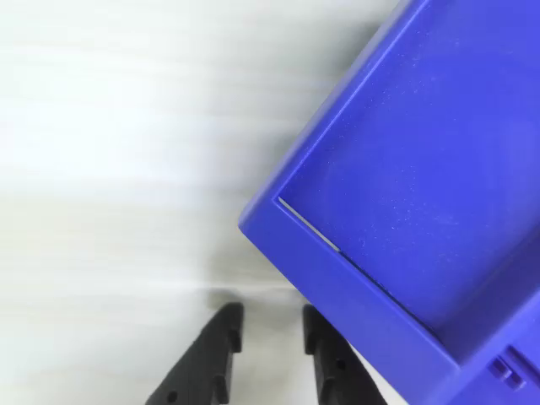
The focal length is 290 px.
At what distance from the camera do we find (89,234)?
0.393 ft

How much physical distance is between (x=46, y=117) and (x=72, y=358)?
9.9 centimetres

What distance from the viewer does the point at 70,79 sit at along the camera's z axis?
0.119 metres

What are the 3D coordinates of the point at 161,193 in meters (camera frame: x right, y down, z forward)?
(-0.035, -0.012, 0.120)

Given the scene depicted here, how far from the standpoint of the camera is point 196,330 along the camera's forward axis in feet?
0.399

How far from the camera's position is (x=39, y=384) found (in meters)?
0.120

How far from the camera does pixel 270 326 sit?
0.122 metres

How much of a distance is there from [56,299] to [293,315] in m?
0.097

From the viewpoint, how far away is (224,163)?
0.120m

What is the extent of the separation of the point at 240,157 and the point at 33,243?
0.299 ft

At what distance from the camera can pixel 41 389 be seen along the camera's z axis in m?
0.120

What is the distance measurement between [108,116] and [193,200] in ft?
0.158

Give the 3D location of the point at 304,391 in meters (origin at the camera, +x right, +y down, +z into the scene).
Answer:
(0.024, 0.071, 0.123)

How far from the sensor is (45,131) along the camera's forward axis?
119mm

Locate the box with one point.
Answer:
[406,168]
